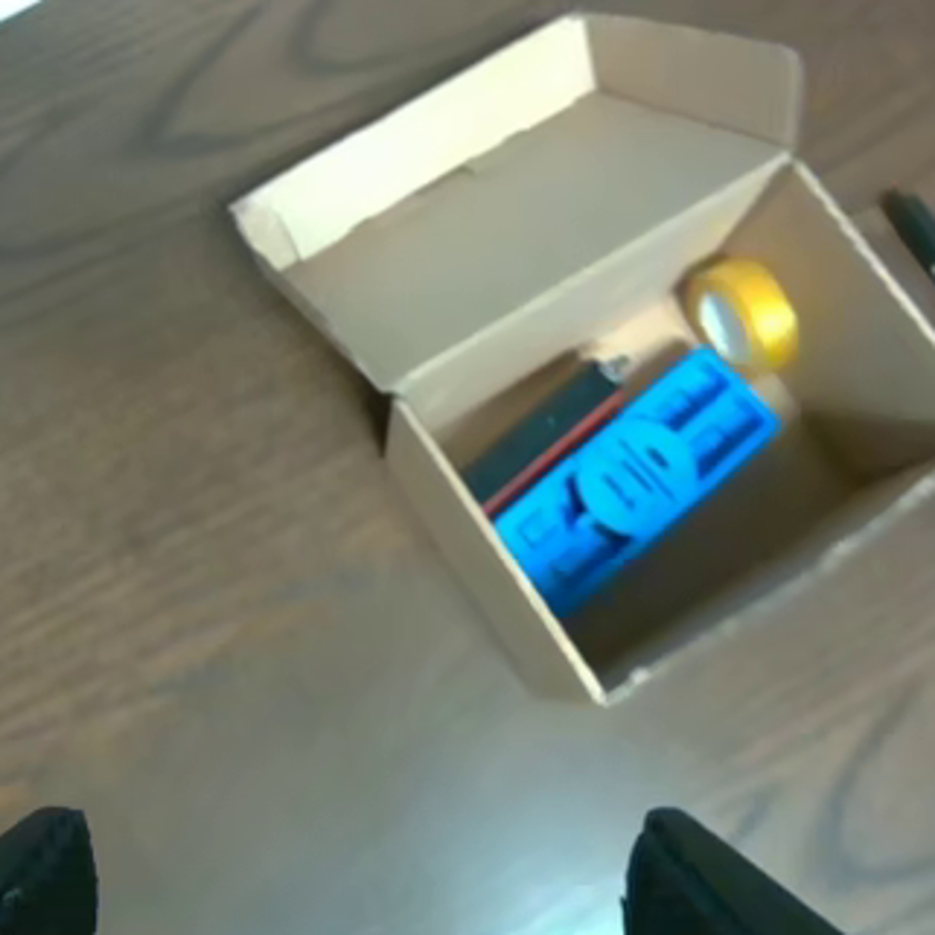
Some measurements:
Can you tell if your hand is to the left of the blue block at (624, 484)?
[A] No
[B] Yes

[B]

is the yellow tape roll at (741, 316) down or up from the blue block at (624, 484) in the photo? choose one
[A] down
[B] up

[B]

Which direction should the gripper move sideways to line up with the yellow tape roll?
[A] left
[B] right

[B]

